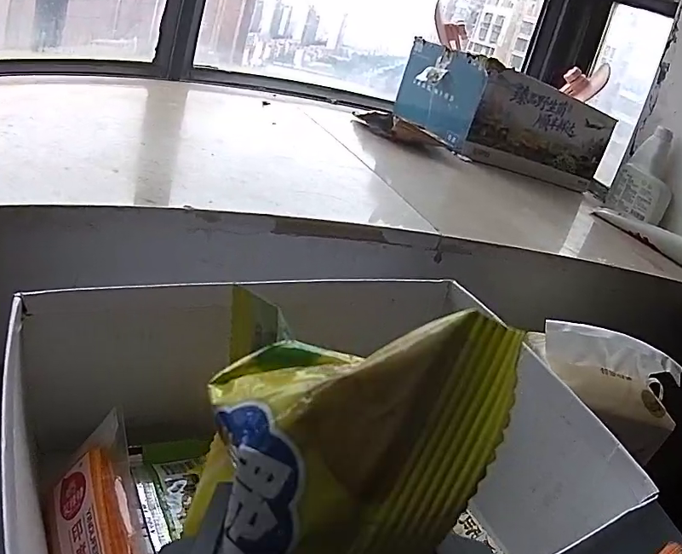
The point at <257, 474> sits 85 mm from the camera.
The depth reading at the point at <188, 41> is 767 mm.
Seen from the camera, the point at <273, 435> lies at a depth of 85 mm.
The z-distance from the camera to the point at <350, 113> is 829 mm.
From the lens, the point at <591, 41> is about 933 mm away.
